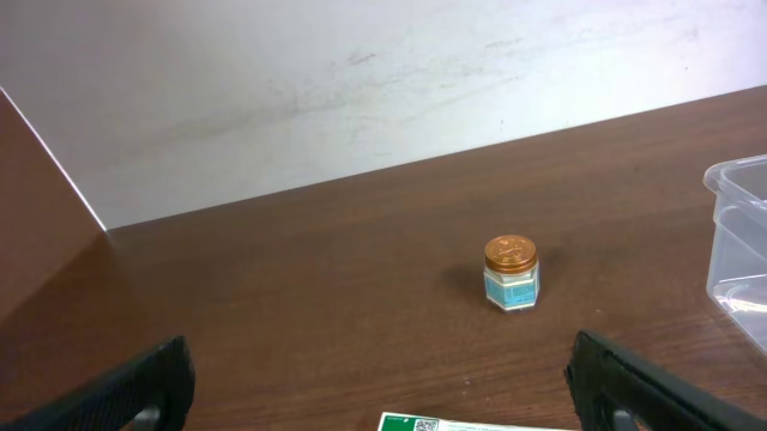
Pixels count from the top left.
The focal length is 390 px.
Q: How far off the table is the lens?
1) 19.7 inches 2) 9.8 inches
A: 2) 9.8 inches
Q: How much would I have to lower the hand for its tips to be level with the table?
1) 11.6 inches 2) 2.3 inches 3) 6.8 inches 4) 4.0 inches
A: 3) 6.8 inches
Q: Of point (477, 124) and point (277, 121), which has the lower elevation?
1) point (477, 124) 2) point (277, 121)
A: 1) point (477, 124)
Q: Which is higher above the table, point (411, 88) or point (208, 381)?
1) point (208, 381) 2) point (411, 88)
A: 2) point (411, 88)
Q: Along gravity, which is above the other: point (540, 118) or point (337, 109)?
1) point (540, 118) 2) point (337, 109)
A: 2) point (337, 109)
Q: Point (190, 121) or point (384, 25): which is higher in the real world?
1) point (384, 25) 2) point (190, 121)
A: 1) point (384, 25)
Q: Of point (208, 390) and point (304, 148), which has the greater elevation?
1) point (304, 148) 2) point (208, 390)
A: 1) point (304, 148)
